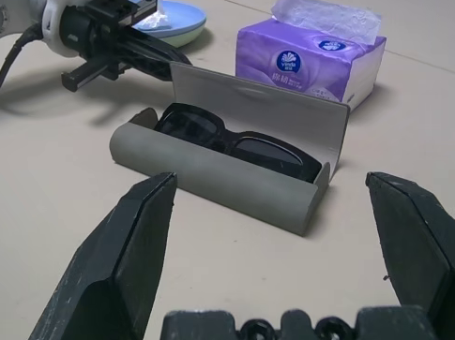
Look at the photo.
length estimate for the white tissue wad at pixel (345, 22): 10.7 centimeters
